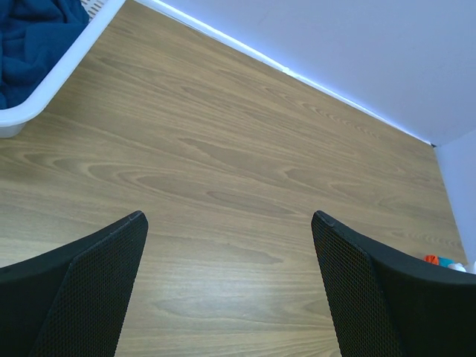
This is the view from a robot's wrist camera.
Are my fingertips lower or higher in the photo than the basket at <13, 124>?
lower
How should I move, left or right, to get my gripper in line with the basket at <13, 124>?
left
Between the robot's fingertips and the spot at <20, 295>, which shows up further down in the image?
the spot at <20, 295>
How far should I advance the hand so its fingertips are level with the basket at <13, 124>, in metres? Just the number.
0.099
